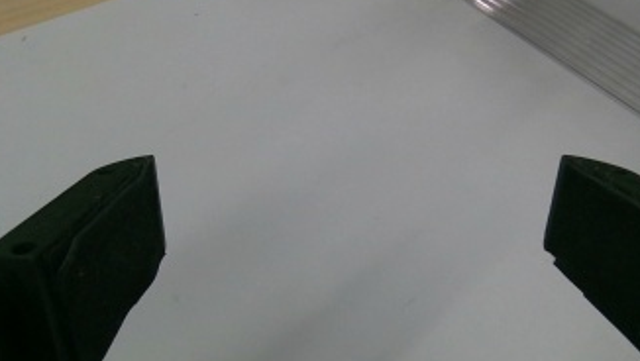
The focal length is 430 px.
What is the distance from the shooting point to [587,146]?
0.277 m

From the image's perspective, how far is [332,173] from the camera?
24.9 cm

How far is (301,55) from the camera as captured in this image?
0.302 meters

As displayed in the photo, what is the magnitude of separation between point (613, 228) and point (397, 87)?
9.05 inches

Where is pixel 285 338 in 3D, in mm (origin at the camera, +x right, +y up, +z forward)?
(-16, -72, 197)

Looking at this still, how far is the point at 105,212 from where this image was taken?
71 millimetres

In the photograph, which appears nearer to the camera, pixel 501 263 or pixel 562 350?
pixel 562 350

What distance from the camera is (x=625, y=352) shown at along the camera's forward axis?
205 mm

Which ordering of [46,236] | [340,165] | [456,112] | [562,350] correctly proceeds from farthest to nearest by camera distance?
[456,112]
[340,165]
[562,350]
[46,236]

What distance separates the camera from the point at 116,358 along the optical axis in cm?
18.6

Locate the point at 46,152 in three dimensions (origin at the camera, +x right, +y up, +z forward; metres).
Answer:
(-0.154, 0.016, 0.241)

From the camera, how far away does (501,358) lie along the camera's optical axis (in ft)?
0.653

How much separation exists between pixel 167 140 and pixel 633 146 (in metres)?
0.301

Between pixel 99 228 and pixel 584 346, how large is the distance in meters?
0.225

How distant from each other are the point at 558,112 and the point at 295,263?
213mm

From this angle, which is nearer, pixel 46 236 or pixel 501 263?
pixel 46 236

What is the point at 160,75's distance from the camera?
28.0 cm

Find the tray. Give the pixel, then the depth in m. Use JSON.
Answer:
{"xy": [599, 36], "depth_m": 0.342}
